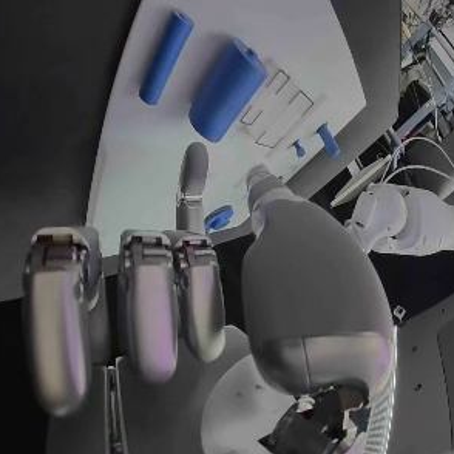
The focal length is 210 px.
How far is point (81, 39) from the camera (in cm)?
8.3
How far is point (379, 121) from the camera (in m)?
0.44
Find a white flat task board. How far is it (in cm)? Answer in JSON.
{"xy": [221, 42], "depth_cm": 12.7}
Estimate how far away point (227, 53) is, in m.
0.12
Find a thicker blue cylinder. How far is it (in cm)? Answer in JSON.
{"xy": [226, 91], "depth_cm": 13.0}
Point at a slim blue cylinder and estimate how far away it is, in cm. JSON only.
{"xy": [166, 56], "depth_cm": 10.3}
